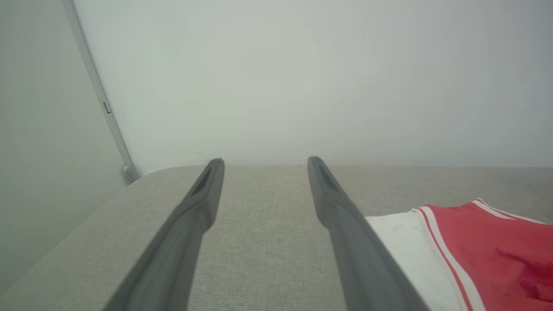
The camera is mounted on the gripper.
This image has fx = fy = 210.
<question>what is distance between point (166,103) and point (255,278)
[centimetres] Answer in JSON.</question>
<answer>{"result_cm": 60.0}</answer>
<question>Point (494,126) or point (255,278): which one is farther away from the camera? Answer in JSON.</question>
<answer>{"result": "point (494,126)"}</answer>
<question>quick q: point (217,84) under 100 centimetres from the cam? Answer in JSON.</question>
<answer>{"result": true}</answer>
<question>Work out how far point (414,39) is from point (494,126). [centimetres] Answer in JSON.</question>
<answer>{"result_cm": 33.5}</answer>
<question>Is point (414,39) nearer the camera than point (166,103) is? Answer in JSON.</question>
<answer>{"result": true}</answer>
<question>Between point (411,242) and point (173,245), which is nearer the lens? Answer in JSON.</question>
<answer>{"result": "point (173,245)"}</answer>
<question>how far apart point (217,84) and point (411,242)
[centimetres] Answer in JSON.</question>
<answer>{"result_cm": 56.9}</answer>
